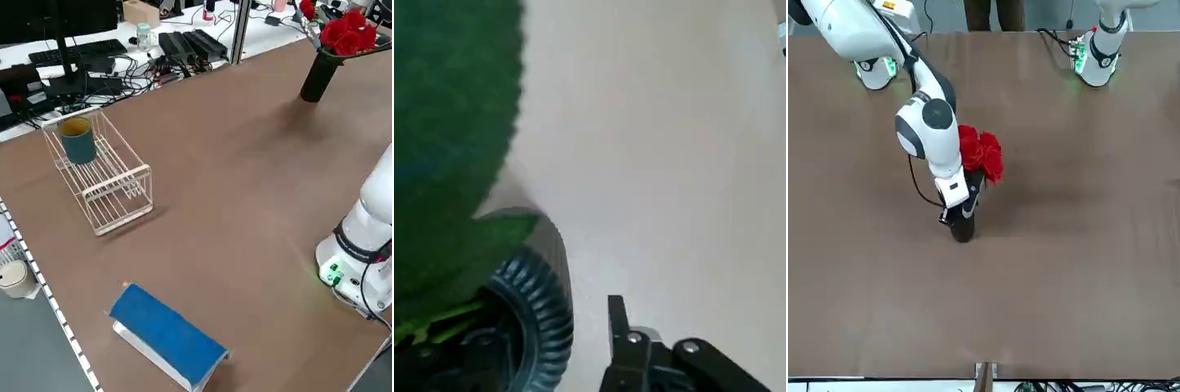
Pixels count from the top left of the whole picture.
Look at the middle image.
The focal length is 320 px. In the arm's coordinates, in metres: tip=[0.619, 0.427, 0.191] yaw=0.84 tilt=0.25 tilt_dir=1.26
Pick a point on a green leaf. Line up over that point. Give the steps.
Green leaf: at (415, 146)
Spot straight below the gripper: (570, 308)
Offset right in the image ≈ -0.104 m
Offset up in the image ≈ 0.096 m
Image right, in the arm's axes = (cos(yaw), sin(yaw)) = (cos(0.84), sin(0.84)) = (0.667, 0.745)
Image up, in the arm's axes = (-sin(yaw), cos(yaw)) = (-0.745, 0.667)
Move = offset right × image right + offset up × image up = -0.104 × (0.667, 0.745) + 0.096 × (-0.745, 0.667) = (-0.141, -0.013) m
Goal = tip + move = (0.619, 0.427) + (-0.141, -0.013) = (0.478, 0.414) m
Length of the move = √((-0.141)² + (-0.013)²) = 0.142 m
Lined up before the move (within 0.02 m)? 0.142 ≥ 0.02, so no
